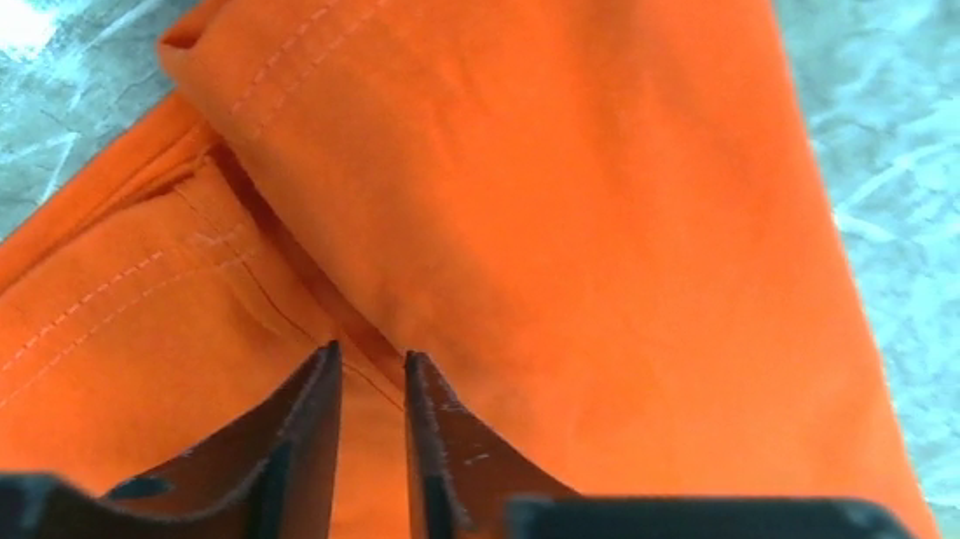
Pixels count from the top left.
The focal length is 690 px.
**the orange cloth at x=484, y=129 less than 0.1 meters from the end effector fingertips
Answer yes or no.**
yes

